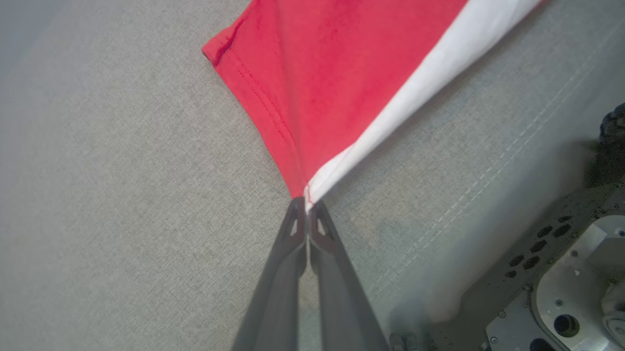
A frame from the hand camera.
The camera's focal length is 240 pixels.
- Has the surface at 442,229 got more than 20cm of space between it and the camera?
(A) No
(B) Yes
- (A) No
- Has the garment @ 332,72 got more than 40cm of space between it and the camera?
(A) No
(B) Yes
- (A) No
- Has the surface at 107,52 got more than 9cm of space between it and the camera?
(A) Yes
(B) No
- (A) Yes
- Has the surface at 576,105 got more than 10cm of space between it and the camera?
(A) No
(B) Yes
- (B) Yes
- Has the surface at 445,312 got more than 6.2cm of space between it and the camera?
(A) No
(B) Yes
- (B) Yes
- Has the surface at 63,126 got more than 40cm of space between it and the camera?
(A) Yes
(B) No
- (B) No
